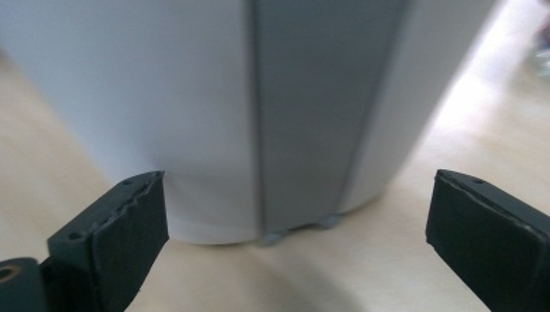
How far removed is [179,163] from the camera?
0.10m

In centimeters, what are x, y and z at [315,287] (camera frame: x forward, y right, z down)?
(13.8, 1.8, 6.0)

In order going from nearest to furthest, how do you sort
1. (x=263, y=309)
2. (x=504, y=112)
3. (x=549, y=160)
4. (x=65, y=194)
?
(x=263, y=309), (x=65, y=194), (x=549, y=160), (x=504, y=112)

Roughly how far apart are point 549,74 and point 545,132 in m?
0.06

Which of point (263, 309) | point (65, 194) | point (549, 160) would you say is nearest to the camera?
point (263, 309)

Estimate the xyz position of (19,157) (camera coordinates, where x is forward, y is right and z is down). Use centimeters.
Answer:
(18.1, -15.5, 0.1)

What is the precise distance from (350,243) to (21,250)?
0.525ft

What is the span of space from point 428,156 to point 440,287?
8.0 cm

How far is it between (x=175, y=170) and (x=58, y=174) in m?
0.12

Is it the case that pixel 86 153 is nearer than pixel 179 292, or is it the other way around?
pixel 179 292

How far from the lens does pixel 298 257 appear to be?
14.7 centimetres

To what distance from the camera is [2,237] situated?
0.15m

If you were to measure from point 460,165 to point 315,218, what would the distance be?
0.10 metres

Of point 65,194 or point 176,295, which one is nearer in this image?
point 176,295

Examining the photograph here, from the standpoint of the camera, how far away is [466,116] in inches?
8.33

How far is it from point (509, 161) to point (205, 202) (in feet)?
0.60

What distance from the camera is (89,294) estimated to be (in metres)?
0.06

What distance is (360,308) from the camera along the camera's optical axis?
0.13m

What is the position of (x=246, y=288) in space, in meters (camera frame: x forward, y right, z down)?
(0.137, -0.013, 0.060)

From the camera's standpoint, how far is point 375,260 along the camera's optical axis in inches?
5.78

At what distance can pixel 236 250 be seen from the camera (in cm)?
14.8

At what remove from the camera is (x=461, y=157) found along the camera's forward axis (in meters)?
0.19

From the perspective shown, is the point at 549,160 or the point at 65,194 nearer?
the point at 65,194
